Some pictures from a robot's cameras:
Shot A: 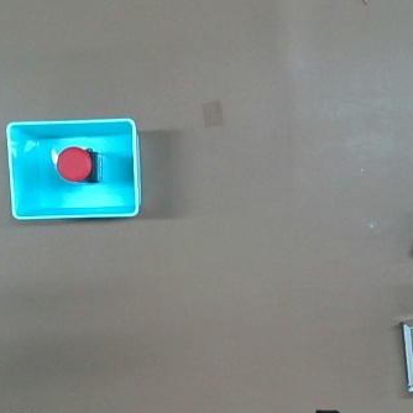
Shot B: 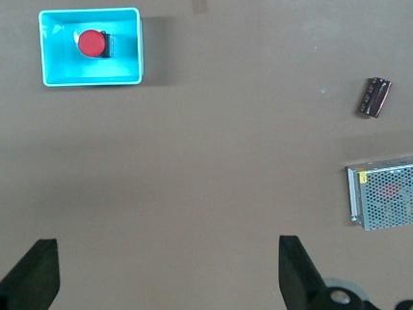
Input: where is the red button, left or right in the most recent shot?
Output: Left
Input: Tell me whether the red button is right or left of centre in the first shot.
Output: Left
